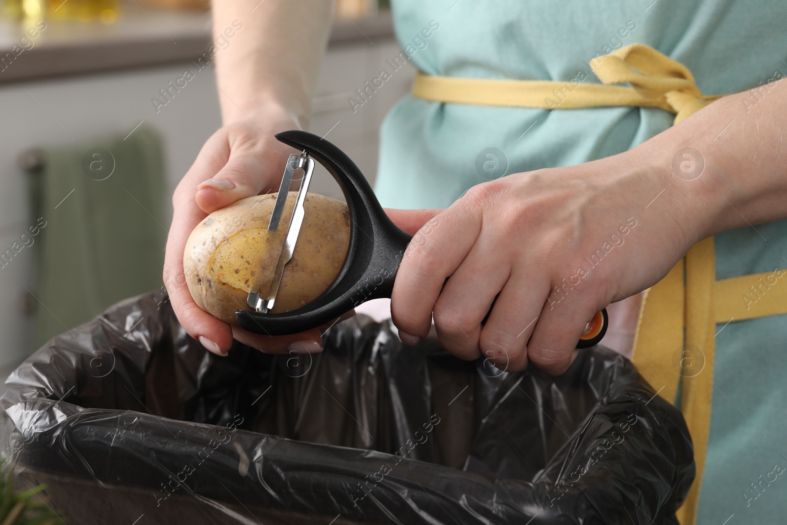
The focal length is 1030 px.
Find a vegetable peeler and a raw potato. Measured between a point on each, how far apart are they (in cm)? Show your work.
Vegetable peeler: at (361, 249), depth ≈ 47.4 cm
Raw potato: at (257, 251), depth ≈ 47.1 cm
Difference in the image plane ≈ 4.7 cm
Depth difference = 47.4 - 47.1 = 0.3 cm
Distance = sqrt(difference in the image plane^2 + depth difference^2) = sqrt(4.7^2 + 0.3^2) = 4.7 cm
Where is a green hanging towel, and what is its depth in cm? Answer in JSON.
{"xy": [97, 228], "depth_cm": 95.0}
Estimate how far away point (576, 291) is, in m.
0.45
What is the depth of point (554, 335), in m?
0.45
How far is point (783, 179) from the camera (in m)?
0.47
